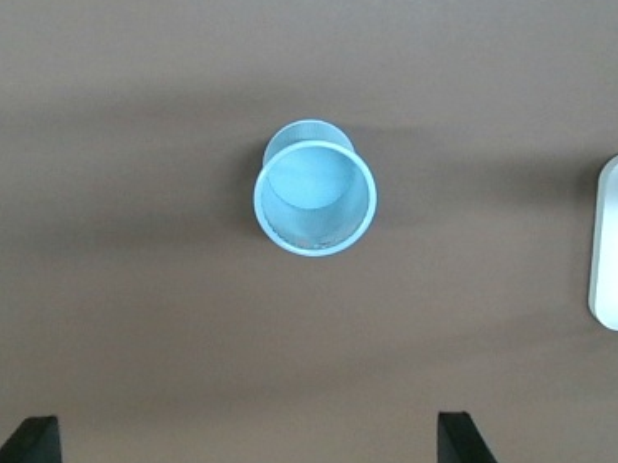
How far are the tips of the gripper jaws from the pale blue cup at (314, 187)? 40.0 cm
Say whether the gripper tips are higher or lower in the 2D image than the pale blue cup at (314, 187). lower
